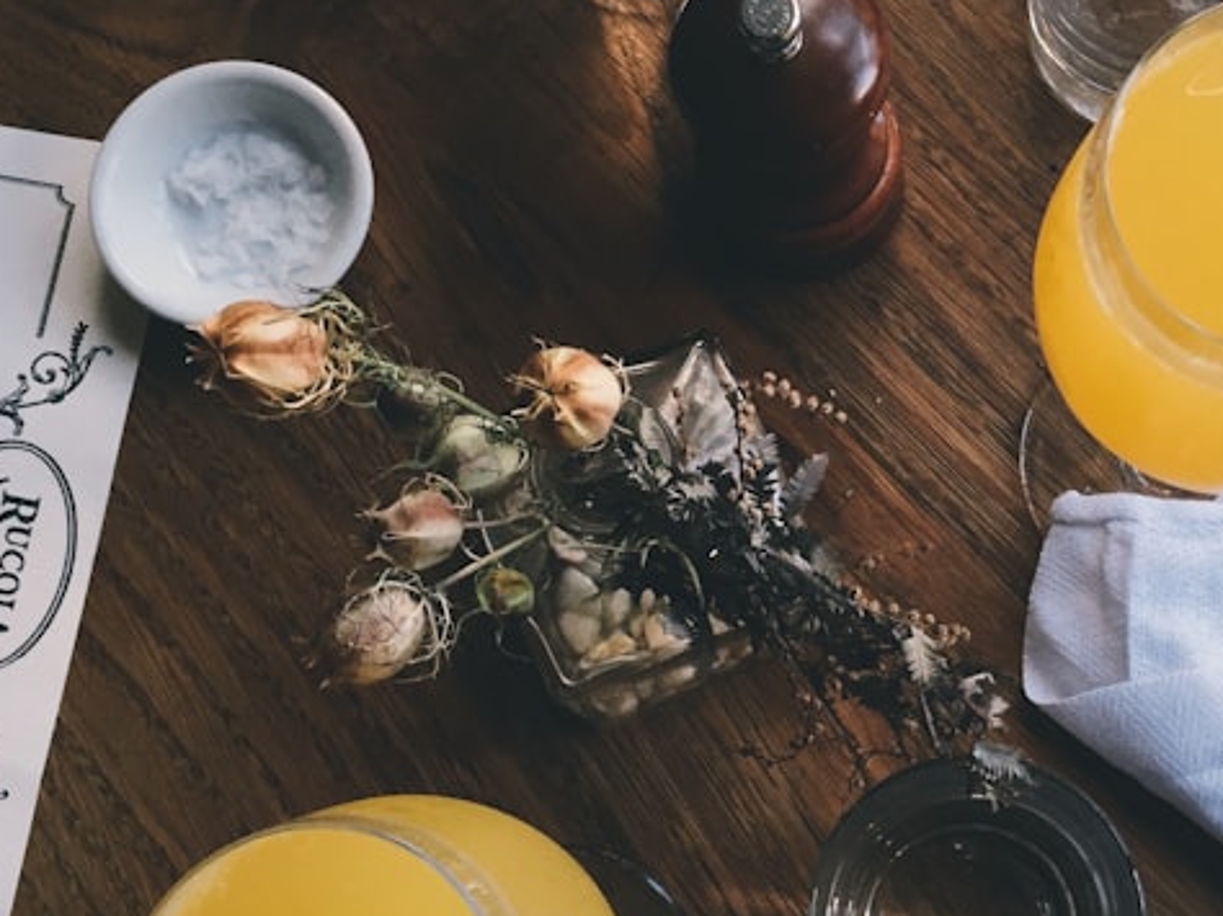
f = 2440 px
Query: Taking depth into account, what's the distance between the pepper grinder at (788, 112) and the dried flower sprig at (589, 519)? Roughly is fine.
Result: 11 cm
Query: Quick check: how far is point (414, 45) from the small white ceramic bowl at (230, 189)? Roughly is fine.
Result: 6 cm
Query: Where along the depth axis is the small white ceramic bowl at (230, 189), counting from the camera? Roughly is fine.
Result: 64 cm
